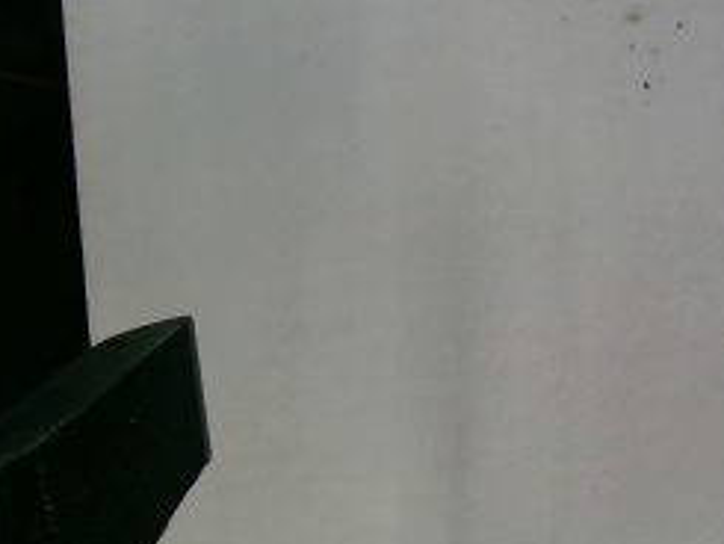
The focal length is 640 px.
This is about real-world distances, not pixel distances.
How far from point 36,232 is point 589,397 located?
0.261 meters

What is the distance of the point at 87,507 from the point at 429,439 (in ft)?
0.496

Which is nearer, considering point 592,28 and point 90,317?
point 592,28

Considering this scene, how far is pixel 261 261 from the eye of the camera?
218 mm

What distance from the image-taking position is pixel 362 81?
0.212m

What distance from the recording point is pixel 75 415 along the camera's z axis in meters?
0.072

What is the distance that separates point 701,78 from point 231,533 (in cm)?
21.6

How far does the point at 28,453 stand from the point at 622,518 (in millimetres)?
192

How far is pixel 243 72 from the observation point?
0.218m

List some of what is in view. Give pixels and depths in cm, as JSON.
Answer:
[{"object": "stained white sheet", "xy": [489, 317], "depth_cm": 20.8}]

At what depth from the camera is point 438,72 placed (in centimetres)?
20.9

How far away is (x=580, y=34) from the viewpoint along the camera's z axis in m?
0.202

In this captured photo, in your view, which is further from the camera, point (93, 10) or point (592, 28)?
point (93, 10)

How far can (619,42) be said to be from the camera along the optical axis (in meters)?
0.200

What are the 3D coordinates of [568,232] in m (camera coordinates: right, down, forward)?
(0.068, -0.013, 0.204)

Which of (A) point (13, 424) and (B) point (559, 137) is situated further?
(B) point (559, 137)

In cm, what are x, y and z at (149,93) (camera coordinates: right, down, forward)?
(-6.8, -5.8, 22.2)

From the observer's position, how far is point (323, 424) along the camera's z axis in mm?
216
